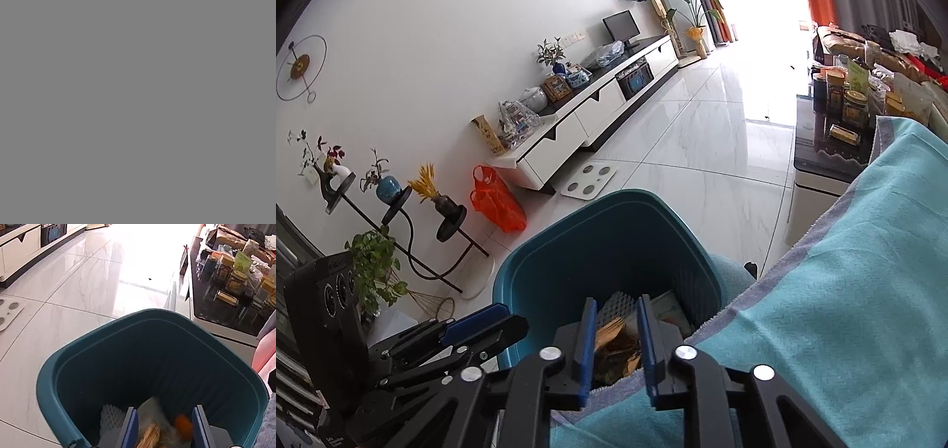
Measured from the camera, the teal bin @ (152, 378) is 26 cm away.
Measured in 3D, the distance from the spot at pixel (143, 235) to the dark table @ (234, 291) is 197 cm.
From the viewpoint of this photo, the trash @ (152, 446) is 18 cm away.
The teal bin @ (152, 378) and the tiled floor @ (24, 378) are 74 cm apart.
